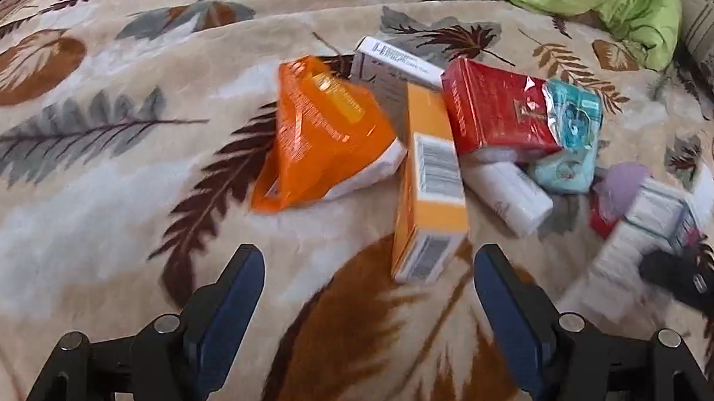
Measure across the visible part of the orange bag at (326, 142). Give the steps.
Physical size ≈ 6.3 cm
Edge pixels: (275, 132), (402, 158)
Apparent size = √((402 − 275)² + (158 − 132)²) = 130 px
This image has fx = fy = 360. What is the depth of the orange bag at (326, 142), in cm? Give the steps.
Depth = focal length × physical size / apparent size = 360 × 6.3 / 130 = 17.4 cm
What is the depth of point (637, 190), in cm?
21.3
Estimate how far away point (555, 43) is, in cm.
44.2
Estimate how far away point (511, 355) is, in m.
0.073
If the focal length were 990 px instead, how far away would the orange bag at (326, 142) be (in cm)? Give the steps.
Depth = focal length × physical size / apparent size = 990 × 6.3 / 130 = 48.0 cm
